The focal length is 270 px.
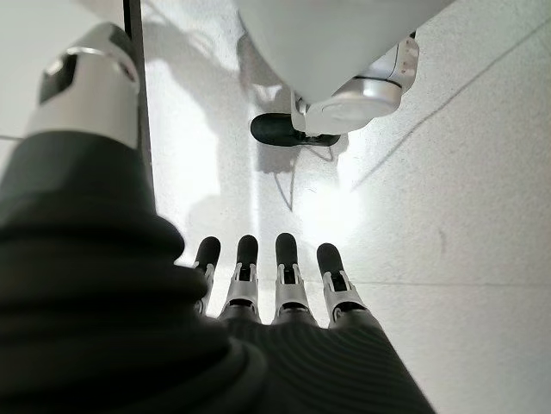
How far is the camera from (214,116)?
598mm

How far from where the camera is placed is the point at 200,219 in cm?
58.9

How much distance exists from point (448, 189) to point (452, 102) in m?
0.18

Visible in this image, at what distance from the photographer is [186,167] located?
0.60 meters

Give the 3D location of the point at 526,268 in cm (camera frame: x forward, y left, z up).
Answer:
(54.6, -52.7, -14.6)

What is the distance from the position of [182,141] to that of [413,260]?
21.37 inches

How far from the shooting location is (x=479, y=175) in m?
0.56

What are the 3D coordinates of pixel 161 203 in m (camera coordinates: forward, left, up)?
(0.602, 0.214, -0.023)

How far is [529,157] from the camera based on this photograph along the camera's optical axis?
55.7 cm

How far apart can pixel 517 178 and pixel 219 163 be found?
60.7 centimetres

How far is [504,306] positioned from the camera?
1.778 ft

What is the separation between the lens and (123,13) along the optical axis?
547mm

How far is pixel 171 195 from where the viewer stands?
0.60 m

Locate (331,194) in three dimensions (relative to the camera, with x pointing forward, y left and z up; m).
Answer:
(0.569, -0.156, -0.002)

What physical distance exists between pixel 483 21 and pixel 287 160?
486 mm

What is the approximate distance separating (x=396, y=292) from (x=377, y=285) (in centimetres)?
3.8

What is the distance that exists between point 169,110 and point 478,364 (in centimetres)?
80.6

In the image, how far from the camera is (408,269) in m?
0.55
